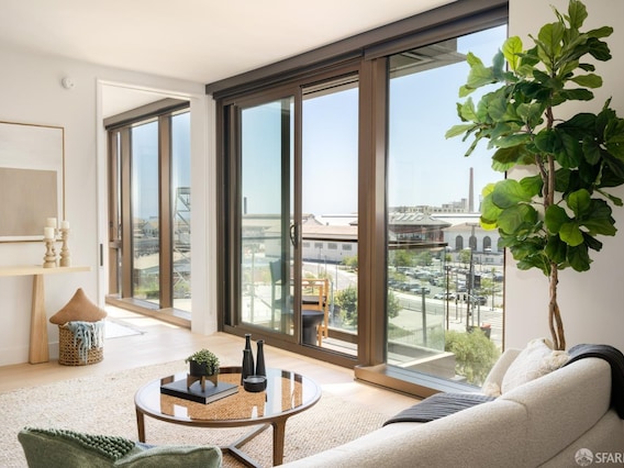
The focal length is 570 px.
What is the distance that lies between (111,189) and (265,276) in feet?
11.4

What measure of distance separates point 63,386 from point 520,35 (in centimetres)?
371

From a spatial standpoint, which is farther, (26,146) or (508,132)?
(26,146)

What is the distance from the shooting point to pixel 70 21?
12.7ft

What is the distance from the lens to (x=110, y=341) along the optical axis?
5425 mm

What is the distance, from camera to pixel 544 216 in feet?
8.94

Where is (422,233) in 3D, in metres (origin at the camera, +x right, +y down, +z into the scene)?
(0.78, 0.00, 4.02)

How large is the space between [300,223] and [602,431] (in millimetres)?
3337

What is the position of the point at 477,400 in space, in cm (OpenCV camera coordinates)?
(67, 68, 232)

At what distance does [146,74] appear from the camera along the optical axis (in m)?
5.33

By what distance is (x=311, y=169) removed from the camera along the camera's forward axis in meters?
5.57

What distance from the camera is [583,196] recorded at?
8.20 ft

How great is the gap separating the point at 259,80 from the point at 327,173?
3.53 ft

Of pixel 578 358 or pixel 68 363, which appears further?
pixel 68 363

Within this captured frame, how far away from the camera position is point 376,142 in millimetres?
4173

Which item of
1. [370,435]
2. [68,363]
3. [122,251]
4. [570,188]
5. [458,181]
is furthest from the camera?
[122,251]

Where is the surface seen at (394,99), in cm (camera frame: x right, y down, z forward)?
(60, -98, 415)

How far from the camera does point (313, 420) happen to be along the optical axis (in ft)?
11.0

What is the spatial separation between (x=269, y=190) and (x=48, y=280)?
2085mm

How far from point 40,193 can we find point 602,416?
4376mm

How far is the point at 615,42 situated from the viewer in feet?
9.28

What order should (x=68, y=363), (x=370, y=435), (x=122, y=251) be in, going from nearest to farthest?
(x=370, y=435), (x=68, y=363), (x=122, y=251)

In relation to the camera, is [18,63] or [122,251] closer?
[18,63]
